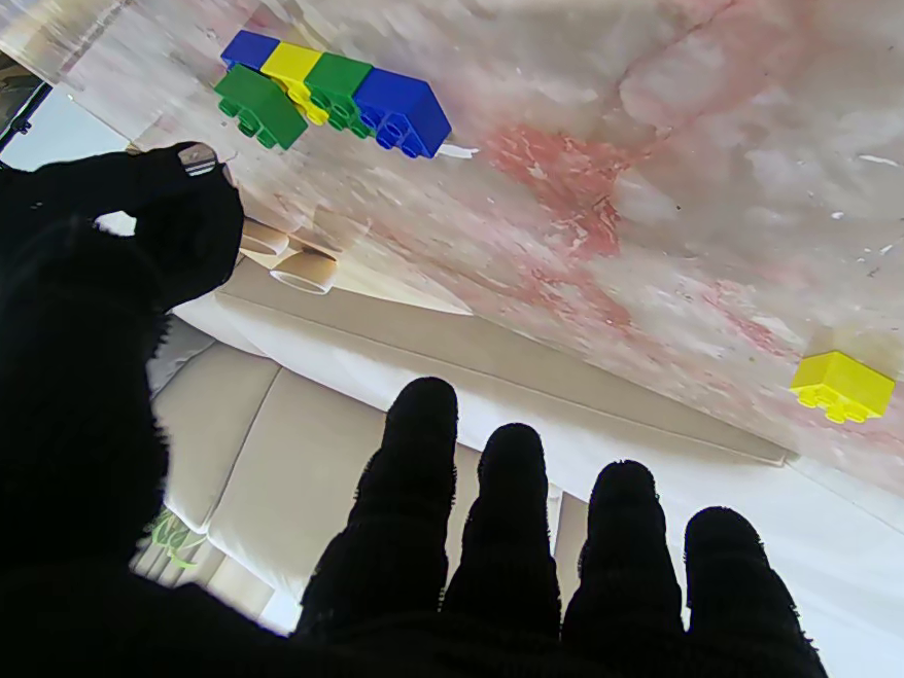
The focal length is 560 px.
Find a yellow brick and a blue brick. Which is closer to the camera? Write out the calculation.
Yellow brick: pixel (838, 386), depth ≈ 26.7 cm
Blue brick: pixel (394, 98), depth ≈ 24.2 cm
Depths: 24.2 < 26.7
Answer: blue brick
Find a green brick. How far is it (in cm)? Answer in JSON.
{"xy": [256, 103], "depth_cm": 27.8}
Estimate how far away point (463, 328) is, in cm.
64.9
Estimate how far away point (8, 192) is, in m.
0.249
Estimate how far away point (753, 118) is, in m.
0.166
